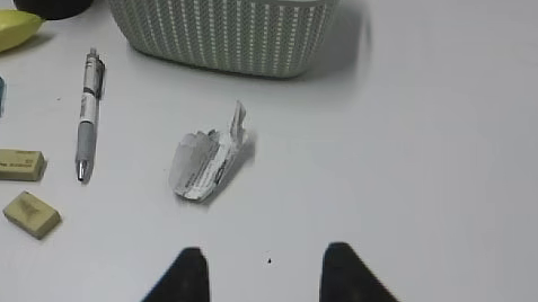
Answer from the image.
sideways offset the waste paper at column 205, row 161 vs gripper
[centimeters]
Approximately 4.1 cm left.

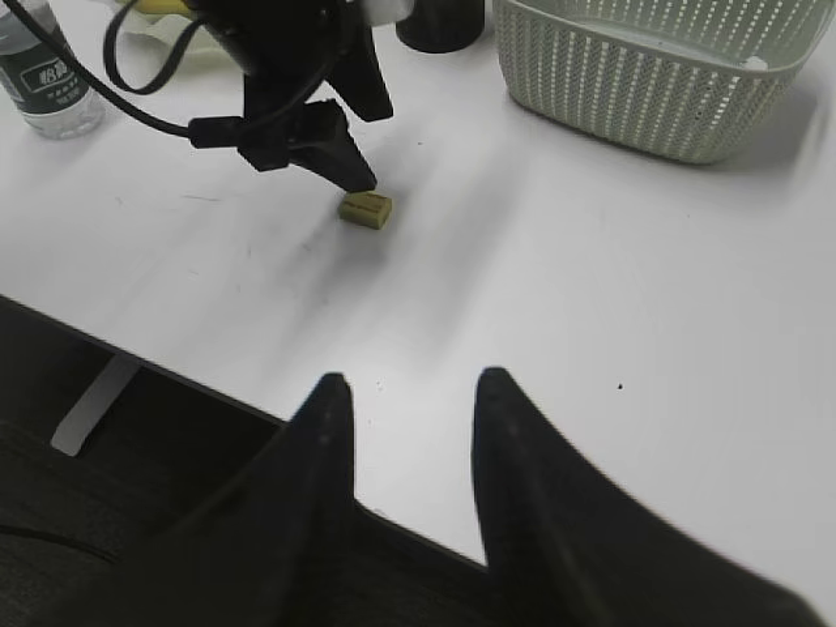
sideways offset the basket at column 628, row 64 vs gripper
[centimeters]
Approximately 13.5 cm right.

